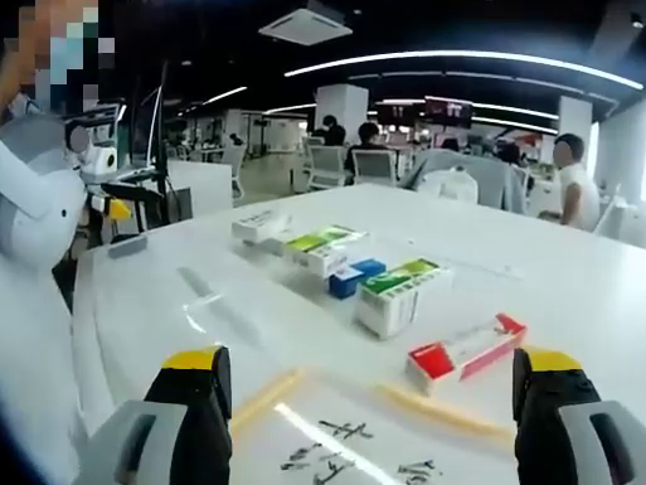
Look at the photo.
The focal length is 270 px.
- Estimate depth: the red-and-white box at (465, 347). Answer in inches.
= 8.7
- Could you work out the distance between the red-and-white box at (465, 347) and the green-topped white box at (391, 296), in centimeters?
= 9.2
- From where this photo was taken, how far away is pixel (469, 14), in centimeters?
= 194.9
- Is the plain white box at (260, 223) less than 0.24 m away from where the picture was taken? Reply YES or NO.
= NO
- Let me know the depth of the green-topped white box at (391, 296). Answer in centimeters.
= 25.9
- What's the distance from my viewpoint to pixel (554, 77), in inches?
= 106.9
